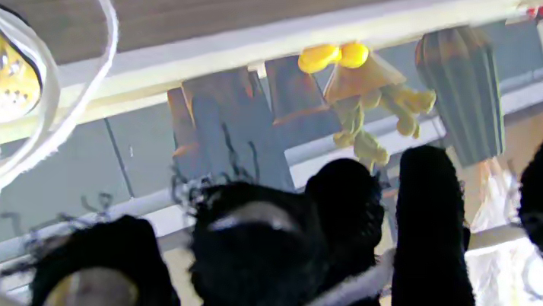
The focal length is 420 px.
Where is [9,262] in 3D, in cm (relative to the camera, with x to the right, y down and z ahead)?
(-24.3, 10.3, 38.5)

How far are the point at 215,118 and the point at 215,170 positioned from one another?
56 mm

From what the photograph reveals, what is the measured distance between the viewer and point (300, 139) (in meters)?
0.478

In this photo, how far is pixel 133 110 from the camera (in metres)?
0.420

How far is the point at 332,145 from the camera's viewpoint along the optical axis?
0.489 meters

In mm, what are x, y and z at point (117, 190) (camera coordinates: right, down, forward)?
(-154, 38, 420)

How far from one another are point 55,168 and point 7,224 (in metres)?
0.065

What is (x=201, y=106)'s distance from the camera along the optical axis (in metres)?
0.445

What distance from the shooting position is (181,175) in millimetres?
439

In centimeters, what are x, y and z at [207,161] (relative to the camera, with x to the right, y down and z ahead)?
(-6.8, 1.0, 44.7)

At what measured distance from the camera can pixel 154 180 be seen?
1.417 feet

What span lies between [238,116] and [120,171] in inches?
5.30

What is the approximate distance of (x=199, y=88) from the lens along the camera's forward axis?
441 millimetres

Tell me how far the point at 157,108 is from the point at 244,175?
116 millimetres

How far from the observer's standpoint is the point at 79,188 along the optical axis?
1.340ft

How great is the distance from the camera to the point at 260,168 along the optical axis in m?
0.465
